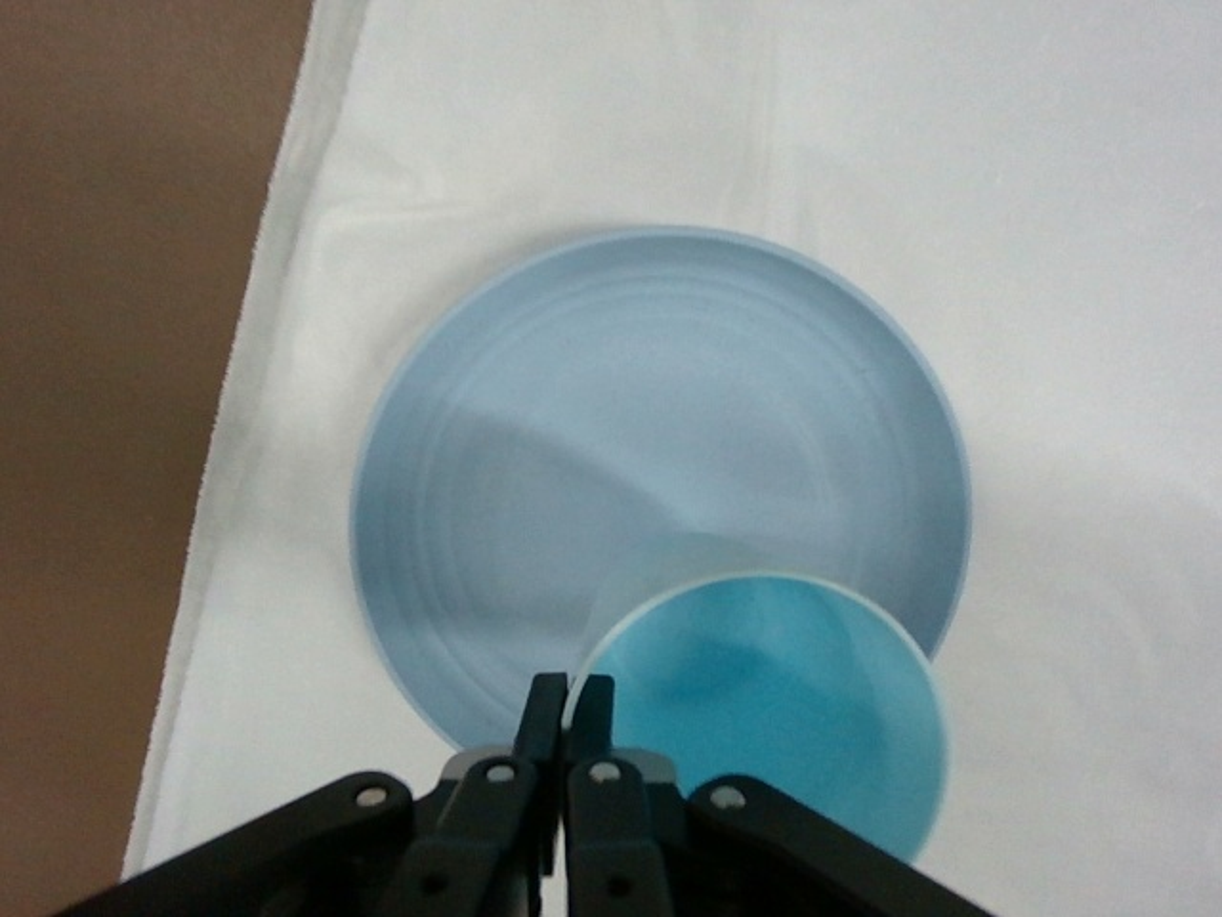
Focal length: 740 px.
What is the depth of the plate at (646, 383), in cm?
24.1
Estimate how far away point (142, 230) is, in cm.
23.1
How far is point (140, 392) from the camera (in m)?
0.243
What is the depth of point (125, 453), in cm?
24.8
